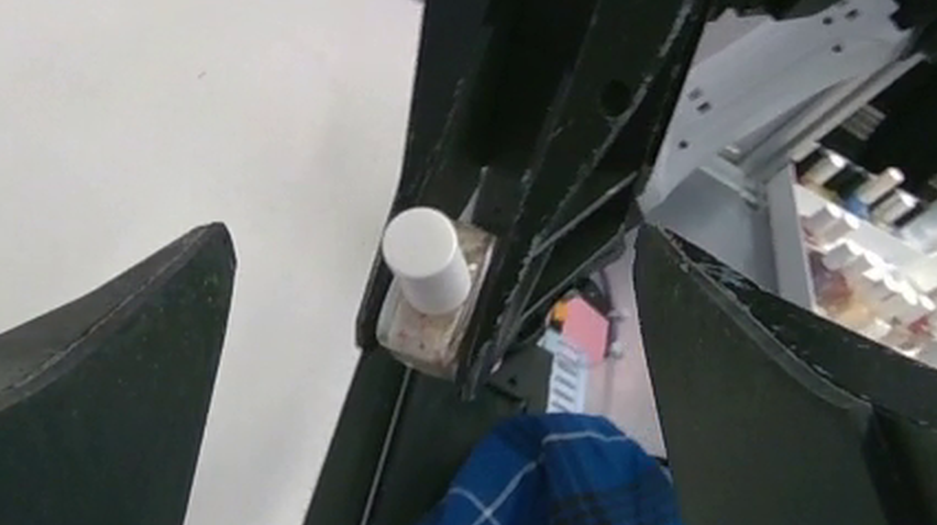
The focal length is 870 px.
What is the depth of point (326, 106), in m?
0.67
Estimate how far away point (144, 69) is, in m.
0.61
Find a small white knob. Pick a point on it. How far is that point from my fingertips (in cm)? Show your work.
Where the fingertips would meet: at (430, 244), depth ≈ 14.9 cm
Small white knob: at (423, 253), depth ≈ 18.3 cm
Forward = object depth - fingertip depth = 18.3 - 14.9 = 3.4 cm
Right of the fingertips ≈ -0.2 cm
Down from the fingertips ≈ 0.6 cm
Distance = √(forward² + right² + down²) = √(3.4² + (-0.2)² + 0.6²) = 3.5 cm
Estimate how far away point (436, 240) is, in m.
0.18
